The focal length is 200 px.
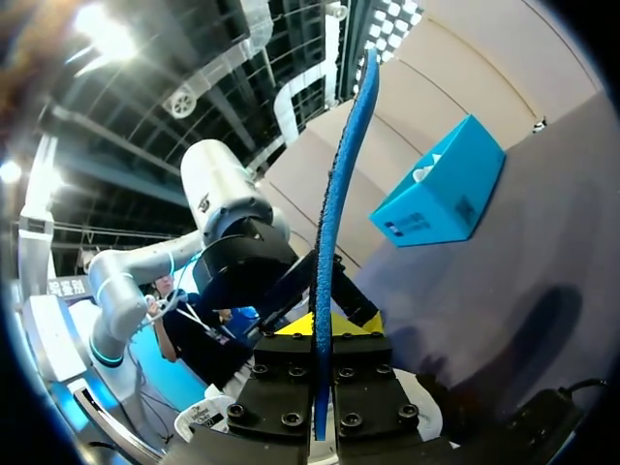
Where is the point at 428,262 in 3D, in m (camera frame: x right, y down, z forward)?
(0.223, 0.050, 0.392)

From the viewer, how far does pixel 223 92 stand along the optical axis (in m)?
3.33

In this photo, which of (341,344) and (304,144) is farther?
(304,144)

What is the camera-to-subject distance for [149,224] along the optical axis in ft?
12.86

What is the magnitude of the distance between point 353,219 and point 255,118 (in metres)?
4.79

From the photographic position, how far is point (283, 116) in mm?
4839

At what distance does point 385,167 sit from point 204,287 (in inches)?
77.48

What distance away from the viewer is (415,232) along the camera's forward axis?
1.524 feet

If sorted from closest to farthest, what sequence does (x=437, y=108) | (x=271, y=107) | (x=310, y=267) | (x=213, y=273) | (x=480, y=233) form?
(x=213, y=273) < (x=310, y=267) < (x=480, y=233) < (x=437, y=108) < (x=271, y=107)

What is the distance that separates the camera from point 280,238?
0.22 metres

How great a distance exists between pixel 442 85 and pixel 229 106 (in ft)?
14.82

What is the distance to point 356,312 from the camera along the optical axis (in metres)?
0.16

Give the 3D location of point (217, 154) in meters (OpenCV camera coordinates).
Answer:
(-0.156, -0.123, 0.252)

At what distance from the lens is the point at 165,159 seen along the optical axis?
11.278 feet

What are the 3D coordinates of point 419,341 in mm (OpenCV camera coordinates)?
(133, 142, 234)

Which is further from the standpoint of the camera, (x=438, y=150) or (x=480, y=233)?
(x=438, y=150)

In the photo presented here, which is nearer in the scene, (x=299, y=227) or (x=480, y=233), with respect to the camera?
(x=480, y=233)

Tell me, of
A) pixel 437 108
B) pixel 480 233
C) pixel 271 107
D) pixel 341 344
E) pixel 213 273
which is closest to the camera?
pixel 341 344

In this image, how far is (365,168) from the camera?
1780 millimetres

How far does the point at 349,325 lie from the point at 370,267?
67.4 cm

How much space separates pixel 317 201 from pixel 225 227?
5.746 feet

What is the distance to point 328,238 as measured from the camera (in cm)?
8.4

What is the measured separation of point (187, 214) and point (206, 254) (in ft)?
21.06
